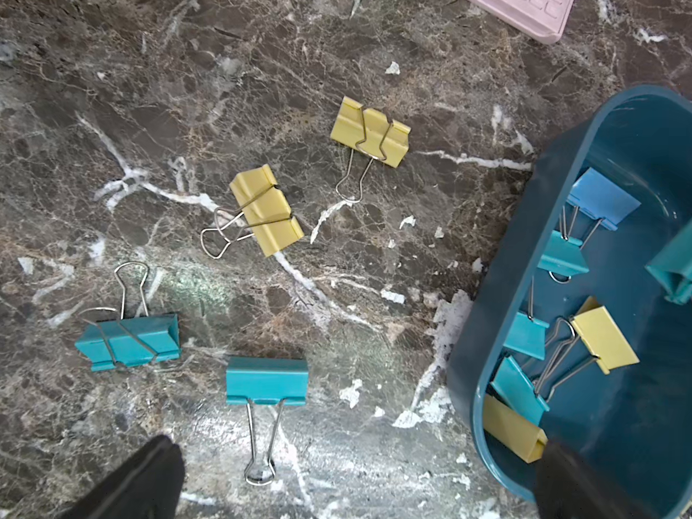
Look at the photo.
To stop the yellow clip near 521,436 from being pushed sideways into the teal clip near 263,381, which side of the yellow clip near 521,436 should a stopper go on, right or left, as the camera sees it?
left
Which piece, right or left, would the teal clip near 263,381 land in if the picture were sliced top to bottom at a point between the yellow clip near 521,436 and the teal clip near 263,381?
left
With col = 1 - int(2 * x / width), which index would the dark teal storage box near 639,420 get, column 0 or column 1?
column 0
